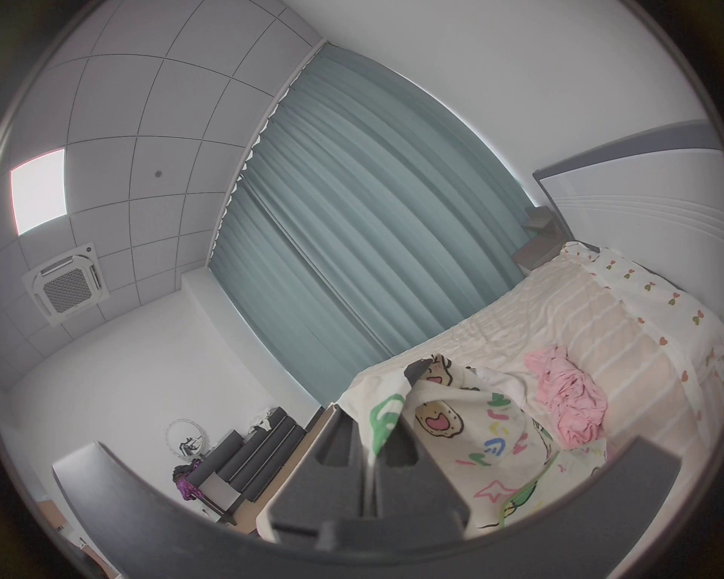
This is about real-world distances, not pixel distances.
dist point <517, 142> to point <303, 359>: 9.2 ft
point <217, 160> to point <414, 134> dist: 6.2 ft
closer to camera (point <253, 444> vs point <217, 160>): point <217, 160>
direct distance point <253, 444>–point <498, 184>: 11.4 ft
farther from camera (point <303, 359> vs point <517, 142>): point <303, 359>
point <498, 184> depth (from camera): 3.5 ft
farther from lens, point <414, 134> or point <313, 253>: point <313, 253>
